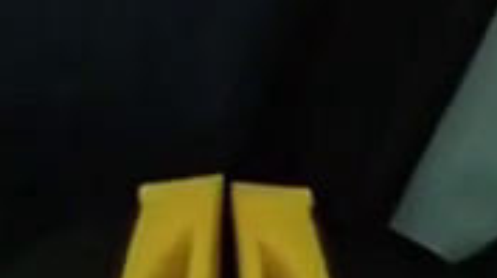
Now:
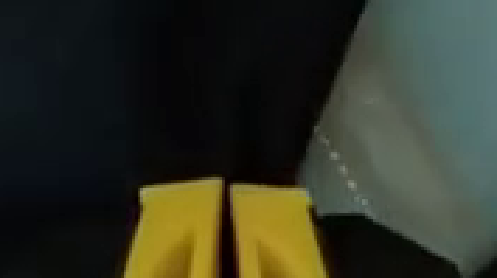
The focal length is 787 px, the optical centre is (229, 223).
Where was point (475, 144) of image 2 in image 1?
out of view
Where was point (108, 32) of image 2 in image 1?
out of view
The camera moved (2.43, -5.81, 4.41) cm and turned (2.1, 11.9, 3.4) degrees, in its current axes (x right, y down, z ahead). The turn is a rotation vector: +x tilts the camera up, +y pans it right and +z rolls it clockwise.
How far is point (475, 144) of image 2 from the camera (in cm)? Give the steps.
In image 1: out of view, so can't triangulate
Depth by eye ≈ 28.4 cm
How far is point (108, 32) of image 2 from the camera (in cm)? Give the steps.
In image 1: out of view, so can't triangulate
Depth by eye ≈ 25.3 cm
